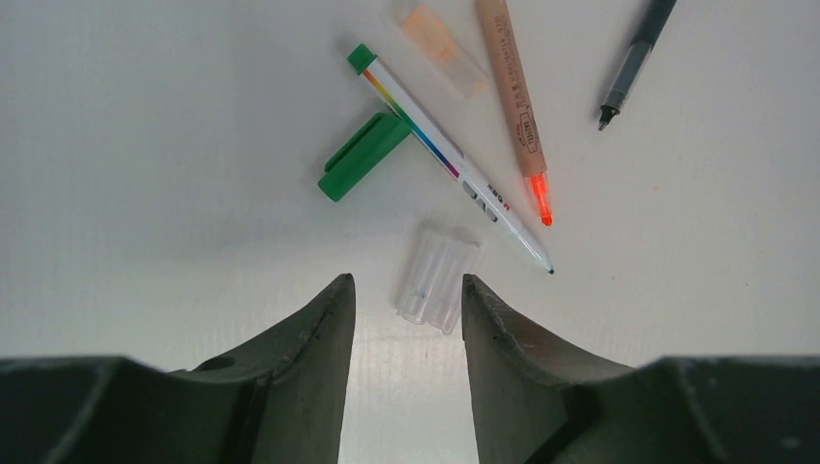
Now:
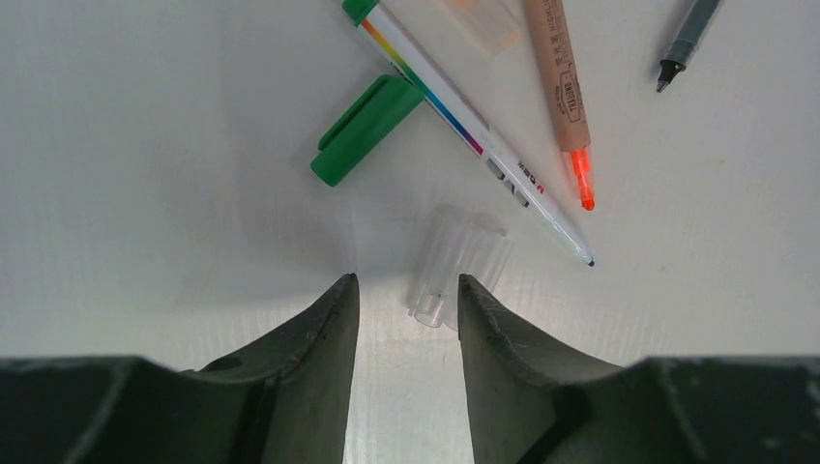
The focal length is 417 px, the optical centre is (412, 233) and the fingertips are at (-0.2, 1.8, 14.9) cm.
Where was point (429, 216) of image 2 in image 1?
[414, 229]
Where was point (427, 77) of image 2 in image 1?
[414, 115]
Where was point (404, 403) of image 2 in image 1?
[391, 398]
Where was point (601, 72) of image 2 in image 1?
[554, 113]
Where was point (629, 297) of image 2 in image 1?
[585, 302]
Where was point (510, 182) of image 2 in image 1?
[481, 201]
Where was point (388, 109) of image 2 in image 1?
[382, 140]
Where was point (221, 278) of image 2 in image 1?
[237, 279]
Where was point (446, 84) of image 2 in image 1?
[429, 121]
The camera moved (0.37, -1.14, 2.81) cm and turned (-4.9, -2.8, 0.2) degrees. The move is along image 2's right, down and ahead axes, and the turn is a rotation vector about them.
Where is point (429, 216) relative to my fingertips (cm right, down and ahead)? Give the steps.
In image 1: (414, 229)
Lens distortion: small
Without the rotation = (414, 229) rotated by (4.9, 2.8, -0.2) degrees = (434, 193)
Disparity in y = 193 - 216 = -23 px
Pixels from centre = 193 - 233 = -40 px
Depth = (focal length * move down - pixels from centre * move ahead) / disparity = (417 * (-1.14) - (-40) * 2.81) / (-23) = (-475.38 - (-112.4)) / (-23) = -362.98 / (-23) = 15.8 cm
Right of the camera = (x - centre x) * depth / focal length = (429 - 412) * 15.8 / 417 = 0.6 cm
Down from the camera = (y - centre y) * depth / focal length = (216 - 233) * 15.8 / 417 = -0.6 cm
From the fingertips = (right, down, depth) - fingertips = (0.6, -0.6, 15.8) - (-0.2, 1.8, 14.9) = (0.8, -2.4, 0.9) cm
Is that point where the fingertips would close? no
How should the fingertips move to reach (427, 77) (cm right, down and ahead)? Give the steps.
In image 1: (414, 115)
Lens distortion: small
Without the rotation = (414, 115) rotated by (4.9, 2.8, -0.2) degrees = (434, 75)
Disparity in x = 434 - 427 = 7 px, too small to triangulate
Depth by eye: about 13.1 cm
Right of the camera = (x - centre x) * depth / focal length = (427 - 412) * 13.1 / 417 = 0.5 cm
Down from the camera = (y - centre y) * depth / focal length = (77 - 233) * 13.1 / 417 = -4.9 cm
From the fingertips = (right, down, depth) - fingertips = (0.5, -4.9, 13.1) - (-0.2, 1.8, 14.9) = (0.7, -6.7, -1.8) cm
Is that point where the fingertips would close? no
